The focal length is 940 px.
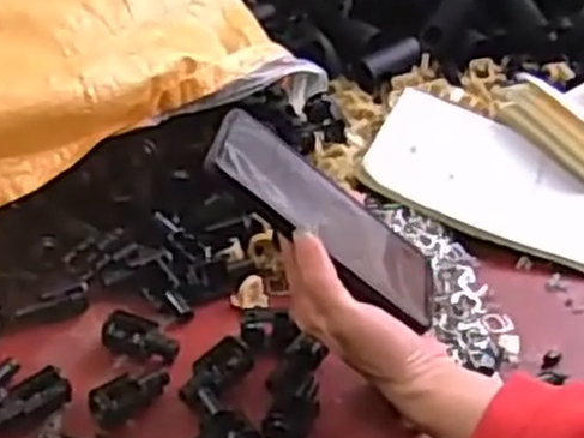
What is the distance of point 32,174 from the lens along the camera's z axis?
657 millimetres

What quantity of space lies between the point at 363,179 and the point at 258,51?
13.7cm

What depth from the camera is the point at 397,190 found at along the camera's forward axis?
2.424ft

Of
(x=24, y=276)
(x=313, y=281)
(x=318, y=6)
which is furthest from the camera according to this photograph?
(x=318, y=6)

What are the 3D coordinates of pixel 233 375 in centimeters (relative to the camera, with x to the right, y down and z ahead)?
(-3.9, 10.2, 61.0)

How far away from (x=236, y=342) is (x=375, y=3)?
40.7 centimetres

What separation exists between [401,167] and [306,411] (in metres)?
0.245

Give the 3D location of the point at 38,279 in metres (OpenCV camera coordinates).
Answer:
(-0.185, 0.044, 0.675)

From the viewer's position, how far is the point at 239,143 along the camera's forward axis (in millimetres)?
556

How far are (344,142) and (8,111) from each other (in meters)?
0.277

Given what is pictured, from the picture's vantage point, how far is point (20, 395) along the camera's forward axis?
0.587 m

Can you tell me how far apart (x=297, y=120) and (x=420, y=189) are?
0.358 feet

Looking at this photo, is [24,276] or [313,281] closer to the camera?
[313,281]

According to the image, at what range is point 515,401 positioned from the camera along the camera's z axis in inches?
20.11

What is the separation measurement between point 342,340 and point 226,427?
9.6 cm

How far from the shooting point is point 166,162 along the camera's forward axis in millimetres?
728

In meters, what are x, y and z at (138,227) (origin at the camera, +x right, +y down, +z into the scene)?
(-0.119, 0.007, 0.721)

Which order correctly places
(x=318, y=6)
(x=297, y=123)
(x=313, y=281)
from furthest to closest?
(x=318, y=6) → (x=297, y=123) → (x=313, y=281)

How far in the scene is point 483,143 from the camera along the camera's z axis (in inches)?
31.85

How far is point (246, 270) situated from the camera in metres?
0.691

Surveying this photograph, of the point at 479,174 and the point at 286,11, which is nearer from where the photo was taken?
the point at 479,174

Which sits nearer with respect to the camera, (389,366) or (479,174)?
(389,366)

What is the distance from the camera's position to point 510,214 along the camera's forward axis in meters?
0.743
